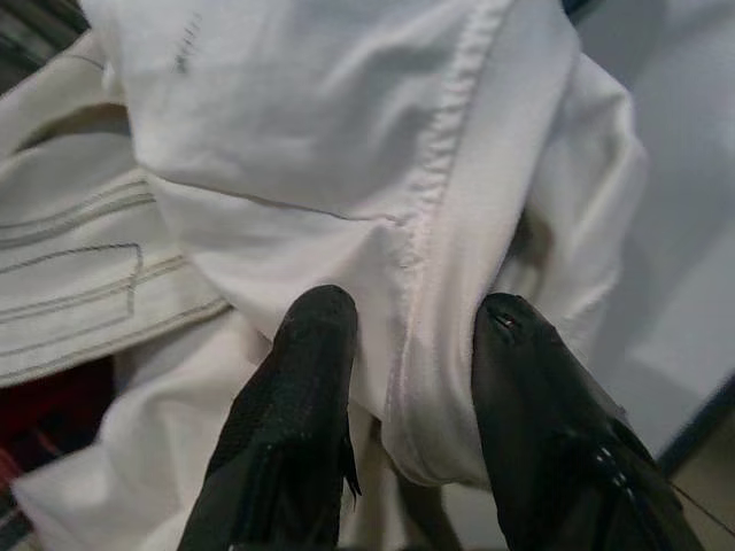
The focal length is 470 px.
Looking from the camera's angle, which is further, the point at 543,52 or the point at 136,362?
the point at 136,362

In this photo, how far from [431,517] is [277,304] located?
61 millimetres

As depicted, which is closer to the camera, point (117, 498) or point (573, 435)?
point (573, 435)

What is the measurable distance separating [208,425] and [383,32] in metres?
0.106

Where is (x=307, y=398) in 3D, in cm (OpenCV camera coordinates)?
(-0.9, 1.7, 6.6)

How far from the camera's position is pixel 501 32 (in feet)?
0.294

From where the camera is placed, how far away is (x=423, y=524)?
0.340ft

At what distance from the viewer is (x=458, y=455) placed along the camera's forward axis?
0.313ft

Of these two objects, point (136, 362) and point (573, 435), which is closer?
point (573, 435)

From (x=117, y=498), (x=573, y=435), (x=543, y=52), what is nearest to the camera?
(x=573, y=435)

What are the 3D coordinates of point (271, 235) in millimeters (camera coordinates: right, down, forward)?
(-26, -11, 122)

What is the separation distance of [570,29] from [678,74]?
0.040m

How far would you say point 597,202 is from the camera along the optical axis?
0.094 metres

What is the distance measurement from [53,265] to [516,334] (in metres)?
0.173

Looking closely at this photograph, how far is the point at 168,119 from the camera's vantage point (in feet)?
0.410

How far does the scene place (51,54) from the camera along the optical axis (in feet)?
0.894

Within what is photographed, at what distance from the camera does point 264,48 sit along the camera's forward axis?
102mm

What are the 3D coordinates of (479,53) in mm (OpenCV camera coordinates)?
(21, -43, 90)

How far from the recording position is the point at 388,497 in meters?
0.108

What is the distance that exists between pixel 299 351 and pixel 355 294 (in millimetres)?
33

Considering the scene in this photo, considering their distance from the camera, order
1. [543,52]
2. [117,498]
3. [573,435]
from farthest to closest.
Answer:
1. [117,498]
2. [543,52]
3. [573,435]

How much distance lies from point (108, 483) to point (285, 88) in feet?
0.380

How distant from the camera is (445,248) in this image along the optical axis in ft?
0.310
